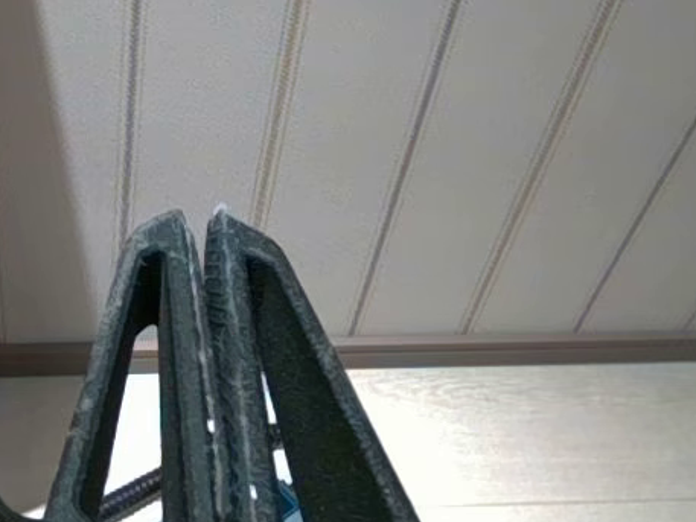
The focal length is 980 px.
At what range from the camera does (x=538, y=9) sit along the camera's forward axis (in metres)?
0.837

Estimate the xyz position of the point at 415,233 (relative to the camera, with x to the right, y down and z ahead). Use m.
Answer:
(0.059, -0.028, 1.015)

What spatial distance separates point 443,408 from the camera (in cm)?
111.9

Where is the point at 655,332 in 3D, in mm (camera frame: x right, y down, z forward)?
(335, 81, 1225)

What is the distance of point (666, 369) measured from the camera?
121.8 centimetres

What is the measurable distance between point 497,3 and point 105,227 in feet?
1.288

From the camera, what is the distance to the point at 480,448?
109.3 cm

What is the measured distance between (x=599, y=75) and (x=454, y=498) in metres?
0.431

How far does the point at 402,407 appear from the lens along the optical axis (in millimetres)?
1111

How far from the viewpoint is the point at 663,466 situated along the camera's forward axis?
112.2cm

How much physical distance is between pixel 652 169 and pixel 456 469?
349 millimetres

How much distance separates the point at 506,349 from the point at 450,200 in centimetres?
25.7

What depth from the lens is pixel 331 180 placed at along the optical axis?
0.934 metres

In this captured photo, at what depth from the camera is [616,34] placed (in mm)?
875

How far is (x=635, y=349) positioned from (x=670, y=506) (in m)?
0.192

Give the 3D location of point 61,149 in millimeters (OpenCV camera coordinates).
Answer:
(-249, -99, 832)

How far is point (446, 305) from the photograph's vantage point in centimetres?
111.6

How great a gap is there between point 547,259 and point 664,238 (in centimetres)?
11.5
